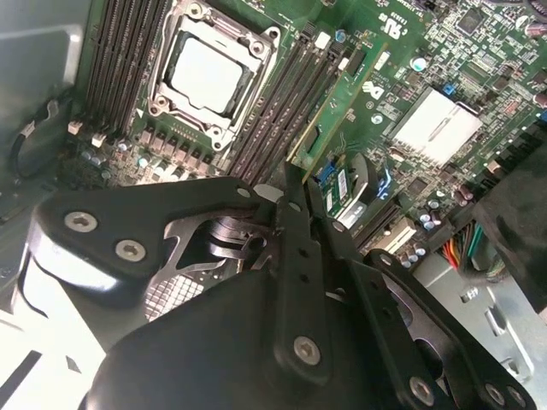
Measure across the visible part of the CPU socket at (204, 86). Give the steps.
True span ~ 8.3 cm
Opposite edges: (191, 126), (228, 17)
Span in the image = sqrt((228 - 191)**2 + (126 - 17)**2) = 115 px
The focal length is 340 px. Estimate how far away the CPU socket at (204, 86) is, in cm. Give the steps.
Distance = focal length * true span / span in the image = 340 * 8.3 / 115 = 24.5 cm
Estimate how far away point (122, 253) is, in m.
0.07
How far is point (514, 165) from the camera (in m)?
0.24
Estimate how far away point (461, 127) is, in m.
0.23
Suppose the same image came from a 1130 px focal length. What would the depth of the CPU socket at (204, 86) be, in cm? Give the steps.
Distance = focal length * true span / span in the image = 1130 * 8.3 / 115 = 81.6 cm
